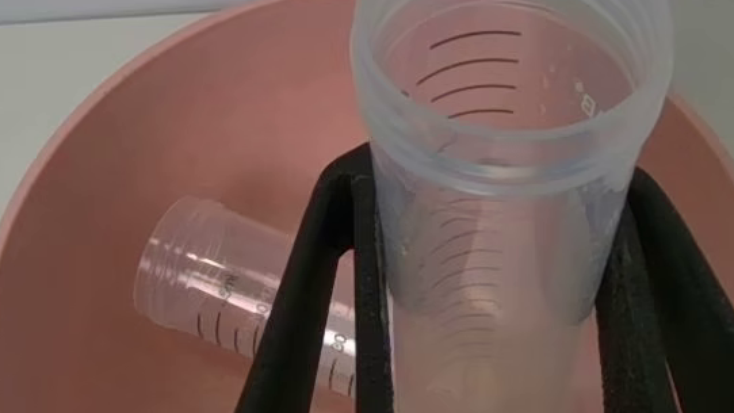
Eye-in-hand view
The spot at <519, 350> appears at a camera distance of 11.5 cm.
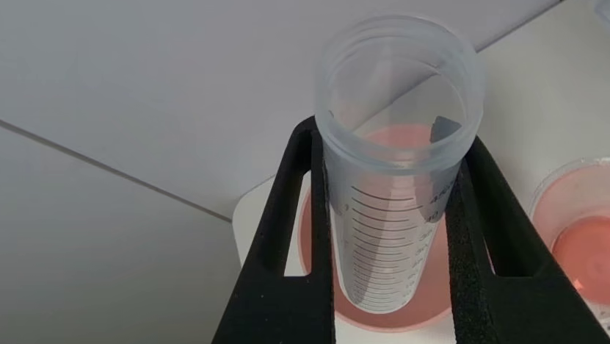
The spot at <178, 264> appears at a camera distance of 60.3 cm.
